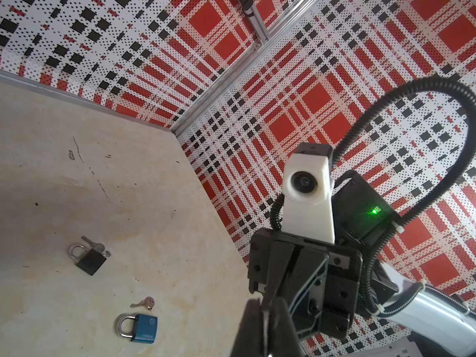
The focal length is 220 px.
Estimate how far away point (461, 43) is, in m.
0.59
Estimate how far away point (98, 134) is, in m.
0.52
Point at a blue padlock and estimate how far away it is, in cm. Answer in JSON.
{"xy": [144, 322], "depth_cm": 36.0}
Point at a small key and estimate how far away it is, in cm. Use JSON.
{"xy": [149, 302], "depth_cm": 39.7}
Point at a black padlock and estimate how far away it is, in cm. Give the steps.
Location: (96, 255)
Edge pixels: (77, 244), (101, 265)
Size in pixels = √((101 − 77)² + (265 − 244)²) = 32 px
Actual size ≈ 4.9 cm
Depth = focal length × actual size ÷ size in pixels = 220 × 4.9 ÷ 32 = 33.7 cm
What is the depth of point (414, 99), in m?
0.63
